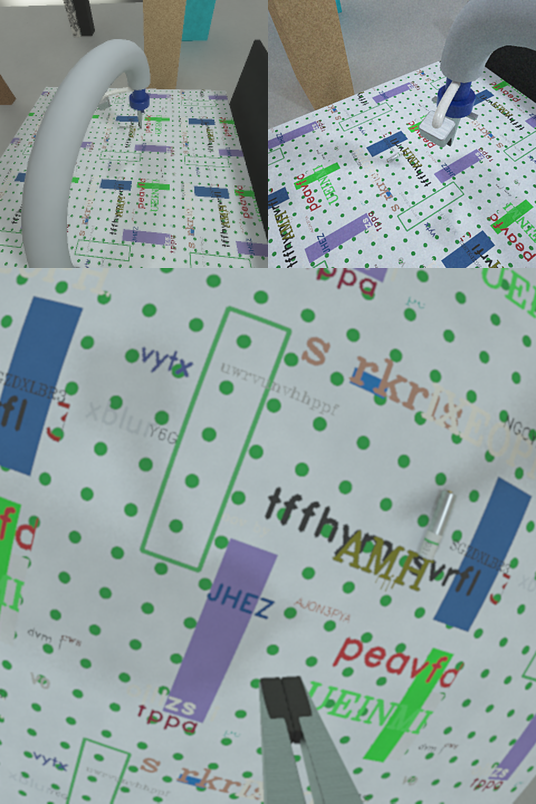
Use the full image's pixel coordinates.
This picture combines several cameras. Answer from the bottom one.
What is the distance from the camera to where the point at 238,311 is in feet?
0.763

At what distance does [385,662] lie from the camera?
0.993 ft

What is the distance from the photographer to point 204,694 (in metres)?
0.296

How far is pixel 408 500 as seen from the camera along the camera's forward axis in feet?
0.893

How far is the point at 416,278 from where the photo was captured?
9.28 inches

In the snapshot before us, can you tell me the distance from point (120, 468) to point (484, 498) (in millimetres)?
235

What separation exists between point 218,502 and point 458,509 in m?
0.157

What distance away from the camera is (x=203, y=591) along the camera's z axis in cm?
27.5

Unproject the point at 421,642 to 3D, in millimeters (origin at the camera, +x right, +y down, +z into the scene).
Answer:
(112, 76, 301)

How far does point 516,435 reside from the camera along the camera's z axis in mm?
268

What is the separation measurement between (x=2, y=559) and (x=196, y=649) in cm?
14.4

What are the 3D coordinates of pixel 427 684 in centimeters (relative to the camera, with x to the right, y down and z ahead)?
(12.3, 11.2, 31.3)

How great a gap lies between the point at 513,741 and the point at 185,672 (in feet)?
1.020

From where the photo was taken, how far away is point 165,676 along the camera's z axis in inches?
11.38
